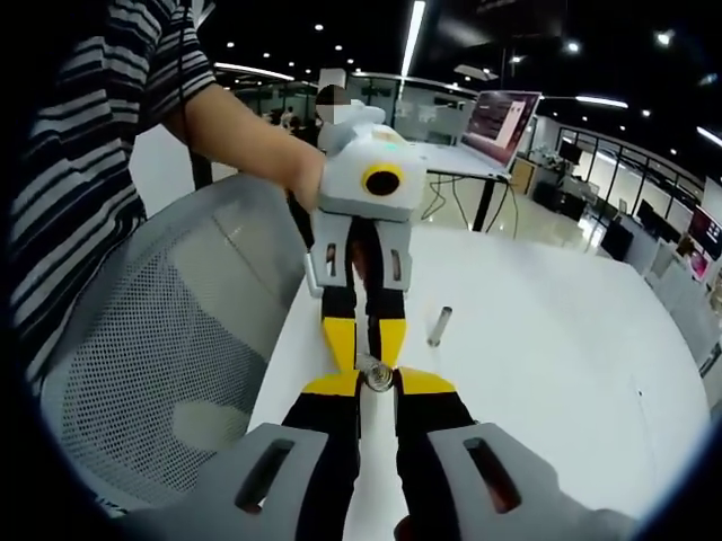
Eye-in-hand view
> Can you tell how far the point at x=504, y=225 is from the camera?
Around 2.67 m.
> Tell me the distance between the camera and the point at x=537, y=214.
Roughly 3.28 m.
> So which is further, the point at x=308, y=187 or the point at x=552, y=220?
The point at x=552, y=220, it's more distant.
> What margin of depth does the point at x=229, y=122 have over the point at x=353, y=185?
The gap is 0.05 m.
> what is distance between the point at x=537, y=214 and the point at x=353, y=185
I get 4.32 m.
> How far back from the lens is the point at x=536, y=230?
Its depth is about 2.73 m.
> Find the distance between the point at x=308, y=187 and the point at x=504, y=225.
They're about 3.06 m apart.
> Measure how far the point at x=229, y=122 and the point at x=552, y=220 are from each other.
About 4.55 m.
